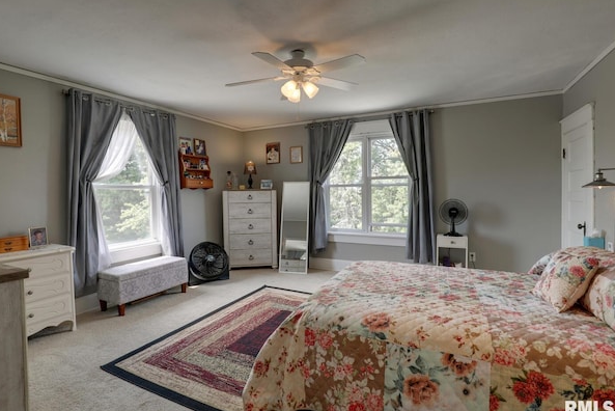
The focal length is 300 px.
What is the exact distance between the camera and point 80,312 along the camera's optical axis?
10.5 feet

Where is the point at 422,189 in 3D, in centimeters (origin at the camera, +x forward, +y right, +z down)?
(424, 162, -23)

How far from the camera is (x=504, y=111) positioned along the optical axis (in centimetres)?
387

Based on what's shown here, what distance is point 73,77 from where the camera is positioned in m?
2.97

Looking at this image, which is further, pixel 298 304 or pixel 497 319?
pixel 298 304

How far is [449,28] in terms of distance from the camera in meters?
2.21

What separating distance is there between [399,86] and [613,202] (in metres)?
2.19

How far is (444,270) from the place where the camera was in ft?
8.39

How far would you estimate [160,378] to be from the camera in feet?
6.80

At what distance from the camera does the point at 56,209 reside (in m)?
3.07

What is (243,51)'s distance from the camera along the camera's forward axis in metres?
2.49

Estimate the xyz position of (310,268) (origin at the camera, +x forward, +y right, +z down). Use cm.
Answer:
(511, 5, 107)

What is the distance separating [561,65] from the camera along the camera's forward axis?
9.59 feet

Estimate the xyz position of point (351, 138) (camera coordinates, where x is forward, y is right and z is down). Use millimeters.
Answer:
(4836, 702, -1089)

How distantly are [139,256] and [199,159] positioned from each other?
1686 millimetres

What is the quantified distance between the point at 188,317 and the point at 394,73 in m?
3.30

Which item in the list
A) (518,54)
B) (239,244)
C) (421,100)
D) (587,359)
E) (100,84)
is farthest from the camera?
(239,244)

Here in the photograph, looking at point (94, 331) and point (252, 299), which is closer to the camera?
point (94, 331)

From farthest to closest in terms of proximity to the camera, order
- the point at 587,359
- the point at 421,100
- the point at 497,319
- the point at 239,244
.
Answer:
1. the point at 239,244
2. the point at 421,100
3. the point at 497,319
4. the point at 587,359

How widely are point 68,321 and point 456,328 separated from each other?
3300mm

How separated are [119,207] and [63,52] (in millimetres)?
1862

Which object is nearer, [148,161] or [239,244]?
[148,161]

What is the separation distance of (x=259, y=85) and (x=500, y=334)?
3.09m
